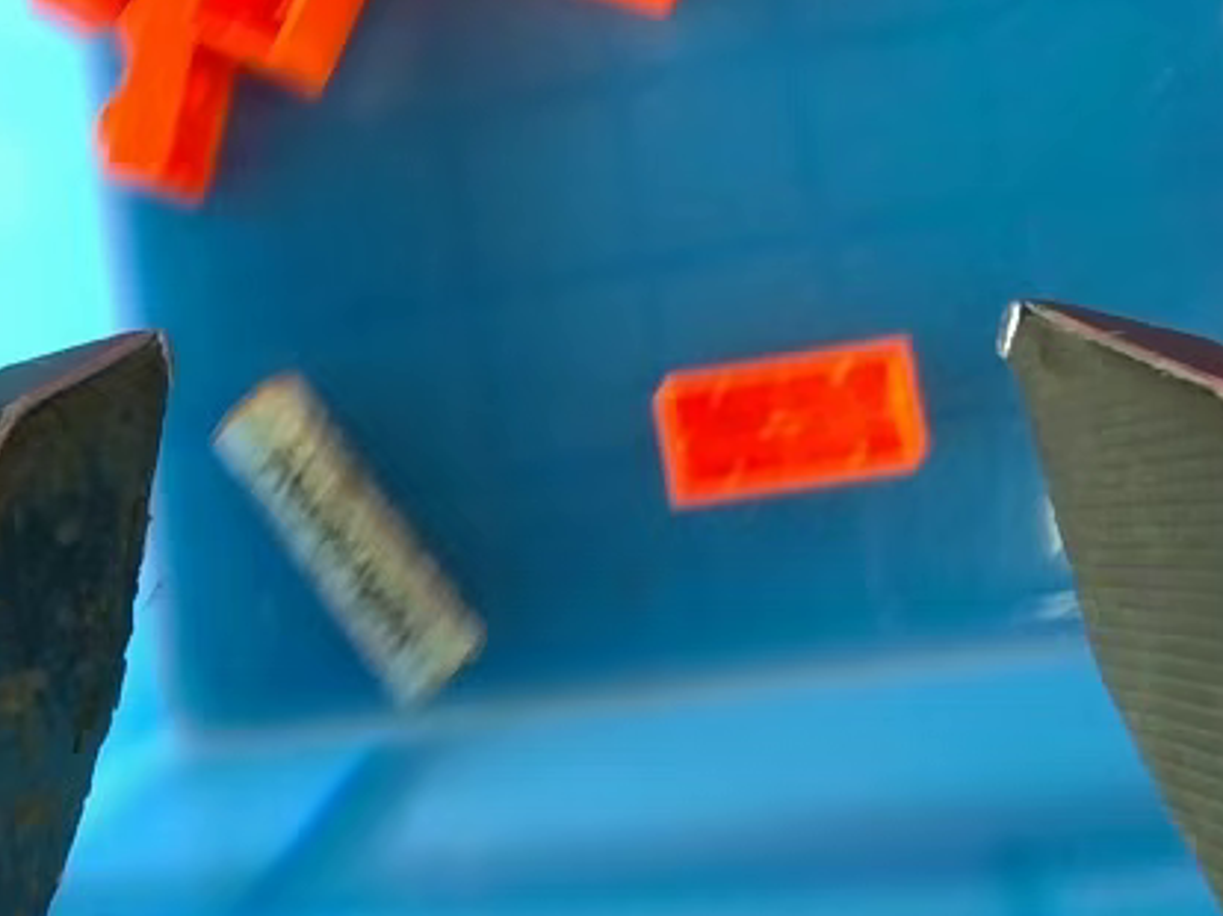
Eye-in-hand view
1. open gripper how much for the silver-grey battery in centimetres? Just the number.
1.5
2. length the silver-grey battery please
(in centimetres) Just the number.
4.7
